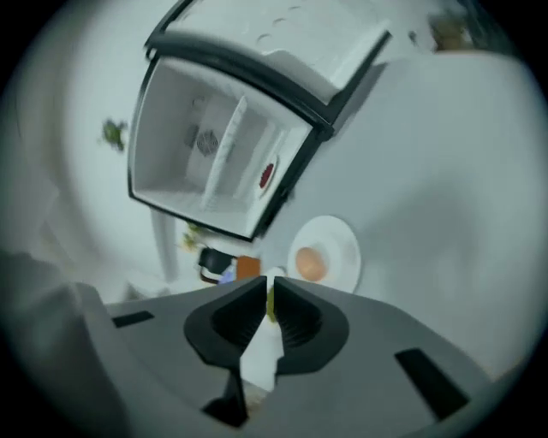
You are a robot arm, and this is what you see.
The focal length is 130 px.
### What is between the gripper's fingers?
something yellow and white

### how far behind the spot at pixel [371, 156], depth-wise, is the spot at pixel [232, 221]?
roughly 28.0 cm

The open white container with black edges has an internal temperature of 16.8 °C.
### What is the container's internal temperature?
16.8 °C

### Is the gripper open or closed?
The gripper looks nearly closed, with its fingertips close together.

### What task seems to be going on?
The robot seems to be moving items between the tabletop and an open white container.

